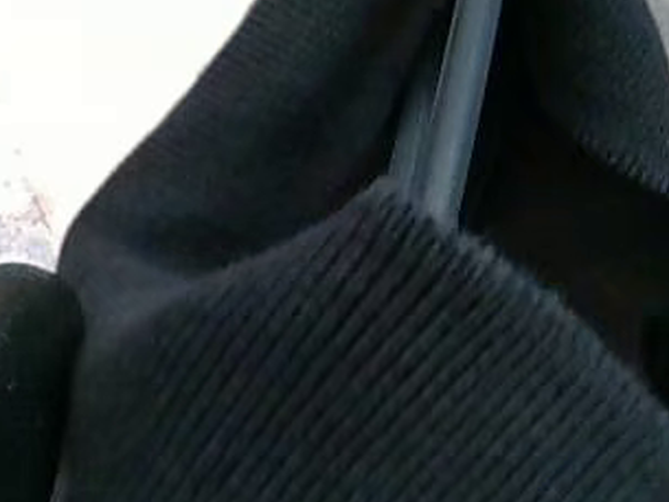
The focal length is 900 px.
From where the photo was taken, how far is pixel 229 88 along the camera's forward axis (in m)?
0.103

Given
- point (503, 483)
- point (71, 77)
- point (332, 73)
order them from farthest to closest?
point (71, 77) > point (332, 73) > point (503, 483)

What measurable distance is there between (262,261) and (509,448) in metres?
0.023

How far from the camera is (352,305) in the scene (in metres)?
0.063

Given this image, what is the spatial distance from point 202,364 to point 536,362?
0.97 inches

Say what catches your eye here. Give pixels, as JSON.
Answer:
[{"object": "hanger bar", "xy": [468, 40]}]

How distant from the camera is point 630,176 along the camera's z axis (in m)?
0.100

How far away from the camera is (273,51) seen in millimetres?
100

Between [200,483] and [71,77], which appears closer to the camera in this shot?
[200,483]

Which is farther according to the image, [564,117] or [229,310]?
[564,117]

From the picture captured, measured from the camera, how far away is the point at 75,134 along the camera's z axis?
3.306ft

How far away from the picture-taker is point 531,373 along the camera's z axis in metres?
0.062

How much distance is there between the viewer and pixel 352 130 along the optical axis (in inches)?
4.12

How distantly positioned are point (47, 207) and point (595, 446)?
3.107ft

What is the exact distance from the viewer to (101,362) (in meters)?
0.076

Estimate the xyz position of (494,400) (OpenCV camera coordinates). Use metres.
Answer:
(0.011, 0.010, 0.062)

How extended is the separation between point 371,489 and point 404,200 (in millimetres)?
21

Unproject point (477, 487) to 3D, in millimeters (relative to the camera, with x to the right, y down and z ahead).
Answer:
(10, 16, 61)
